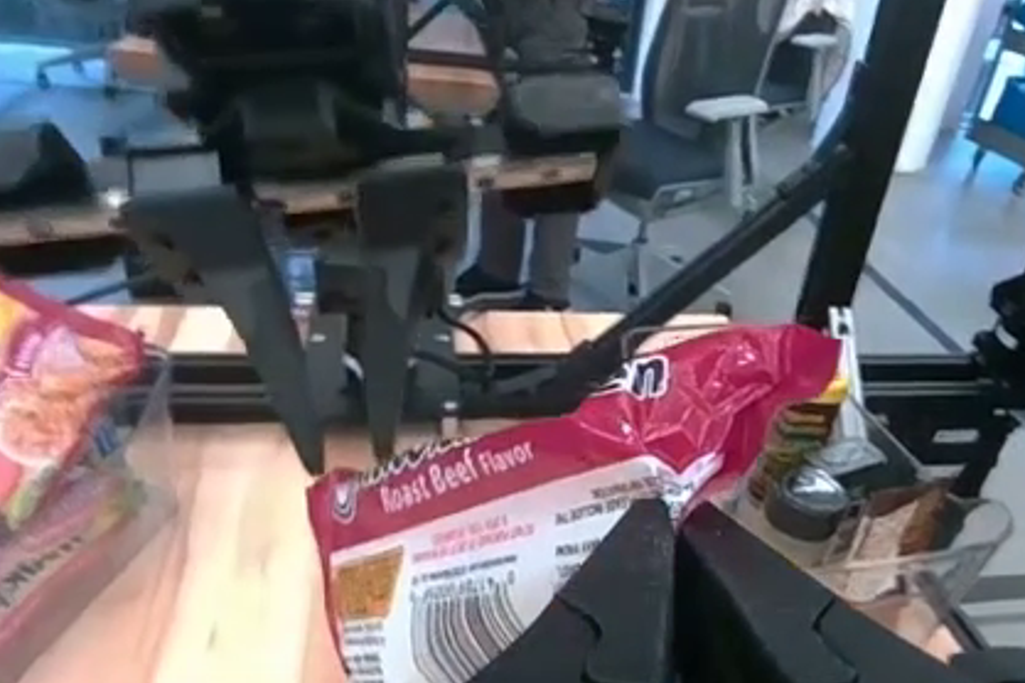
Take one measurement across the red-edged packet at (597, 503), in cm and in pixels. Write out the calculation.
Physical size ≈ 7.6 cm
Edges: (326, 605), (764, 441)
Apparent size = √((764 − 326)² + (605 − 441)²) = 468 px
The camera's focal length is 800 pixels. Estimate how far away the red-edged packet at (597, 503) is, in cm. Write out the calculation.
Depth = focal length × physical size ÷ apparent size = 800 × 7.6 ÷ 468 = 13.0 cm
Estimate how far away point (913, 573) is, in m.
0.442
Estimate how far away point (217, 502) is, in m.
0.532
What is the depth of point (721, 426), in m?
0.111
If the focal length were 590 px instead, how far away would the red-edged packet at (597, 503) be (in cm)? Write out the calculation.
Depth = focal length × physical size ÷ apparent size = 590 × 7.6 ÷ 468 = 9.6 cm
